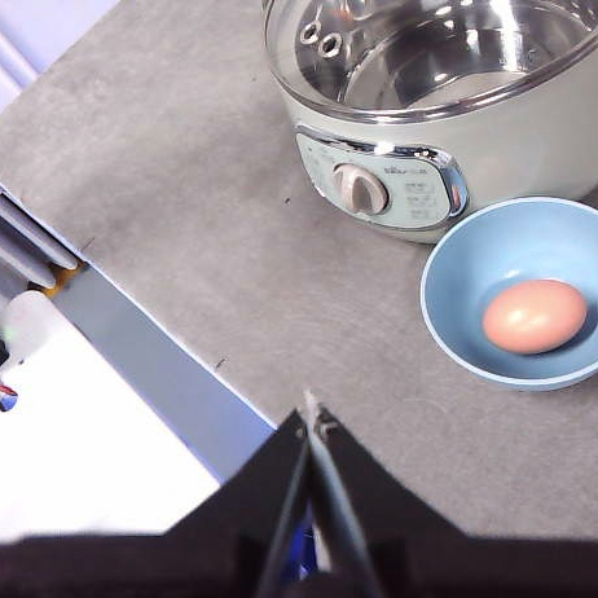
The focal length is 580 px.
> For the lid seen at (x=372, y=61), the stationary target, which direction must the egg seen at (x=532, y=316) be moved horizontally in the image?
a. left
b. right
a. left
> On screen, must the lid seen at (x=372, y=61) move down or up to reach the egg seen at (x=532, y=316)?
a. down
b. up
a. down
> Fingers open to 30 millimeters. Is the egg seen at (x=532, y=316) narrow enough for them?
a. No
b. Yes
a. No
